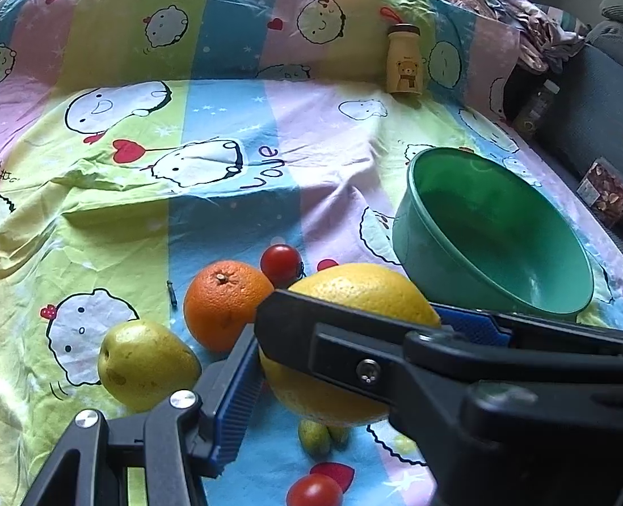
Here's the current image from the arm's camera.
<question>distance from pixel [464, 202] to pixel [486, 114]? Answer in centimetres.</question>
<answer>48.5 centimetres</answer>
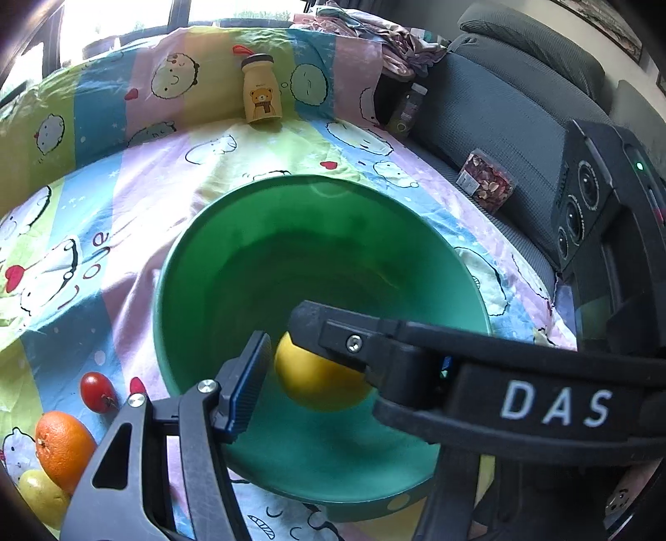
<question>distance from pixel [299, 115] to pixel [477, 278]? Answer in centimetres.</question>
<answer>46.4 centimetres</answer>
